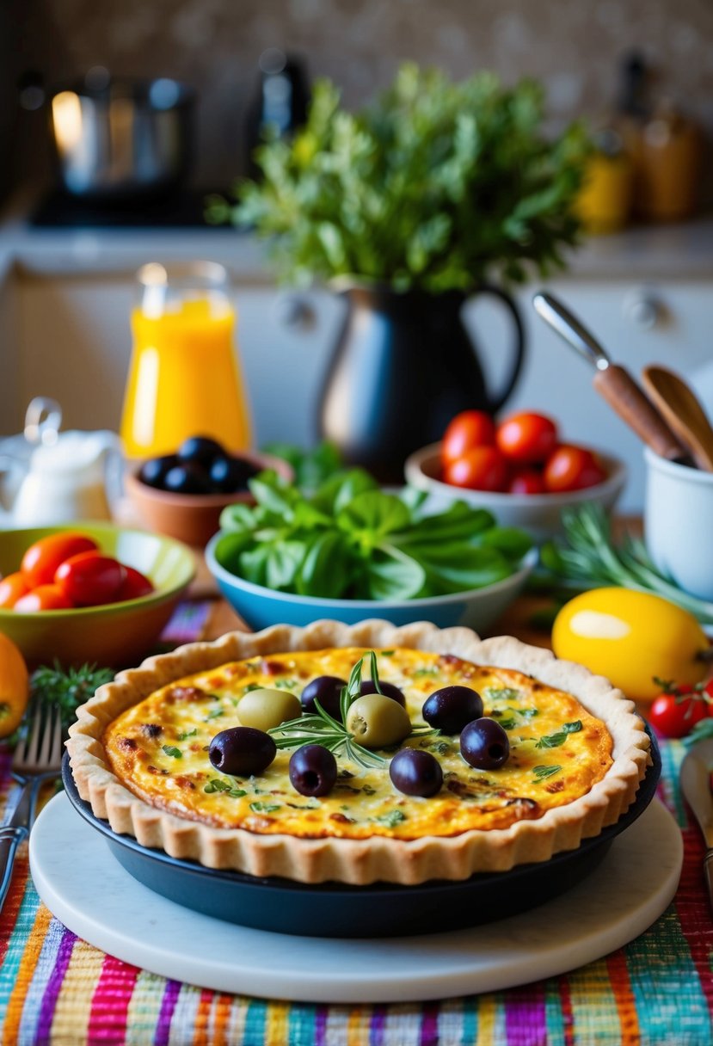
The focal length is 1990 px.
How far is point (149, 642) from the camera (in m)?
1.11
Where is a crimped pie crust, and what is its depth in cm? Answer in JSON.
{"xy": [368, 850], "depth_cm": 81.4}
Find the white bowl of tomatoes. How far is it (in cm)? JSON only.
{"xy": [515, 470], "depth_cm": 129.8}
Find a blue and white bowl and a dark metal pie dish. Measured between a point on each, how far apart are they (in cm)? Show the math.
Blue and white bowl: at (359, 611), depth ≈ 108.4 cm
Dark metal pie dish: at (363, 901), depth ≈ 81.8 cm
Gap in the image plane ≈ 10.8 cm
Depth gap = 108.4 - 81.8 = 26.6 cm
Straight-line distance = √(gap in the image plane² + depth gap²) = √(10.8² + 26.6²) = 28.7 cm
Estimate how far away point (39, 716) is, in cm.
102.5
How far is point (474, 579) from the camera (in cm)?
111.8
